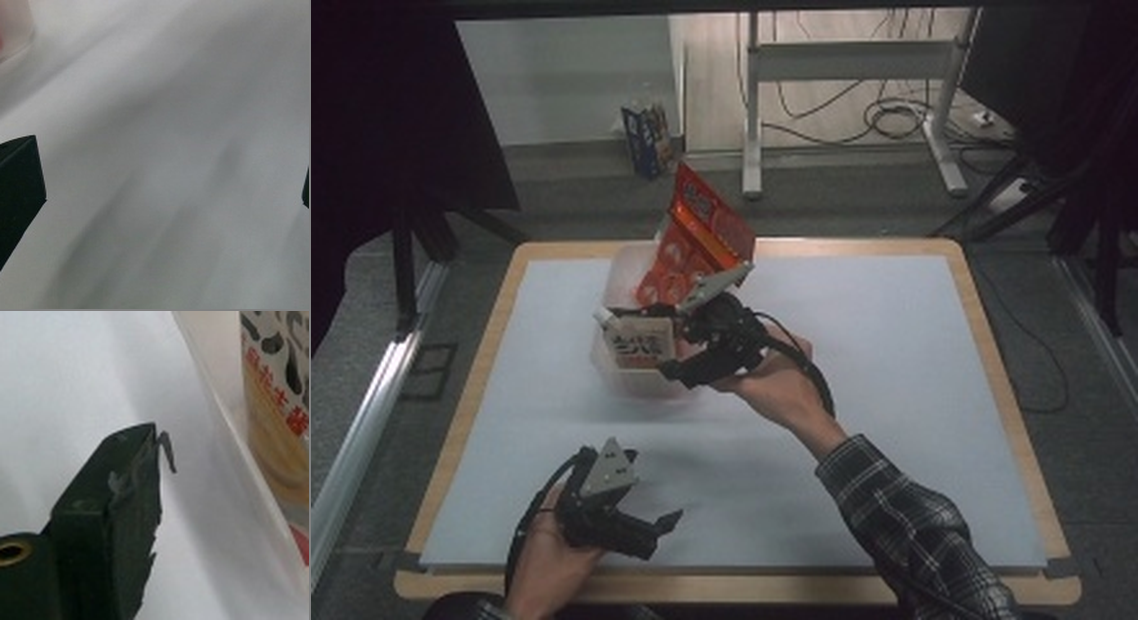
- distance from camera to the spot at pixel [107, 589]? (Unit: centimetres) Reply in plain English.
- About 7.4 cm from the camera.
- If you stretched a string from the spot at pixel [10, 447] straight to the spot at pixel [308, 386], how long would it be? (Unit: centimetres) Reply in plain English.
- Straight line: 18.7 cm.
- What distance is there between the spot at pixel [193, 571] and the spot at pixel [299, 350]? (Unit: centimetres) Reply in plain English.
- roughly 12.8 cm
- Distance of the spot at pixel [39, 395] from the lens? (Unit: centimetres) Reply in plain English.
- Roughly 29.3 cm from the viewpoint.
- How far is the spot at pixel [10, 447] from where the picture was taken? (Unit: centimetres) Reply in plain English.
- It's roughly 28.0 cm from the lens.
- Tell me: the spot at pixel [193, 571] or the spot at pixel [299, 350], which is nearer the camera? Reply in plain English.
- The spot at pixel [299, 350] is closest.
